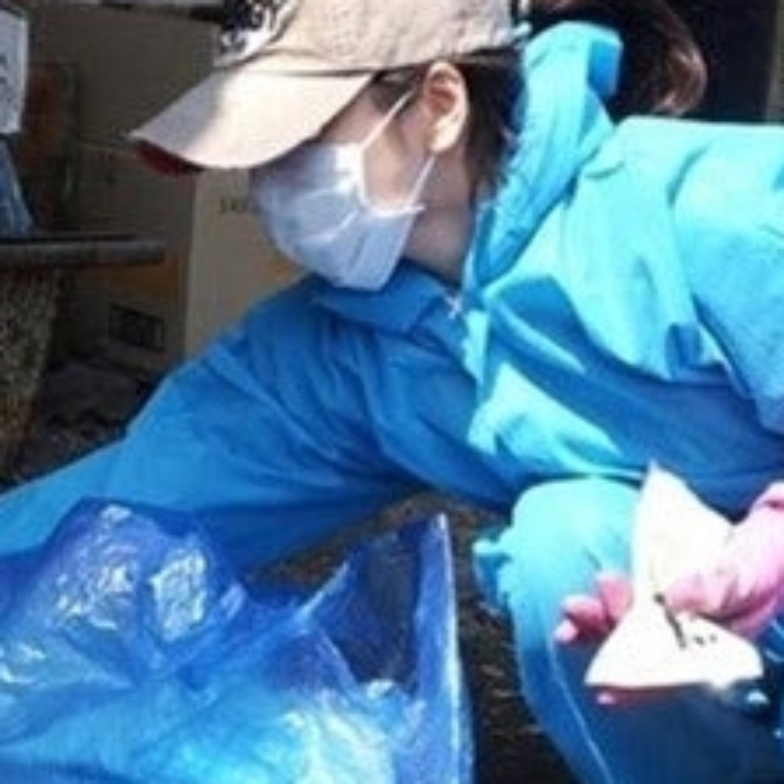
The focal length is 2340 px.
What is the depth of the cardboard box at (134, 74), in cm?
418.4
